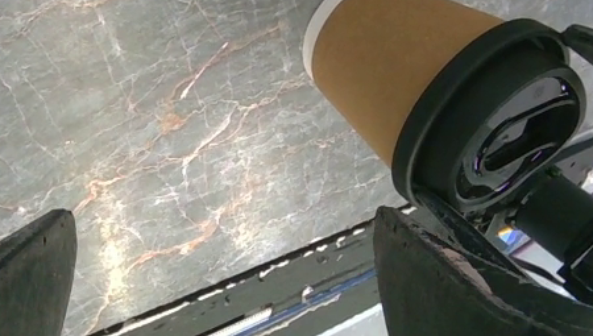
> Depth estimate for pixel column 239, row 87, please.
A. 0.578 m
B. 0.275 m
B
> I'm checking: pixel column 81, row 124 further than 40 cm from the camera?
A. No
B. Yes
A
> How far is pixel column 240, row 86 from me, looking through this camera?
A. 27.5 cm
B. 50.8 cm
A
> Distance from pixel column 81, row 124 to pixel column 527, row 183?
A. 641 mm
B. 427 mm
B
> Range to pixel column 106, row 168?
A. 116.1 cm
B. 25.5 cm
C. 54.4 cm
B
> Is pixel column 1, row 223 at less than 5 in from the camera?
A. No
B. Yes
A
